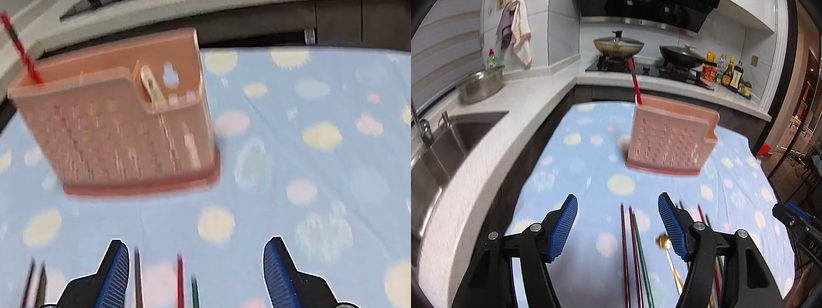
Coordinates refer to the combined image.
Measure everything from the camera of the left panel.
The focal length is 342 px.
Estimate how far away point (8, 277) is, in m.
0.311
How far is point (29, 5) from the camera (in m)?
0.928
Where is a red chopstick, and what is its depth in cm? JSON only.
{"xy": [21, 52], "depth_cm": 32.1}
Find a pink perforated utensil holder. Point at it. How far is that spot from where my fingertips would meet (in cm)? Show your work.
Where the fingertips would meet: at (198, 259), depth ≈ 12.9 cm
Pink perforated utensil holder: at (117, 125), depth ≈ 30.2 cm
Forward = object depth - fingertip depth = 30.2 - 12.9 = 17.3 cm
Right of the fingertips ≈ -7.2 cm
Down from the fingertips ≈ -7.2 cm
Distance = √(forward² + right² + down²) = √(17.3² + (-7.2)² + (-7.2)²) = 20.1 cm
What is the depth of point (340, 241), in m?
0.273
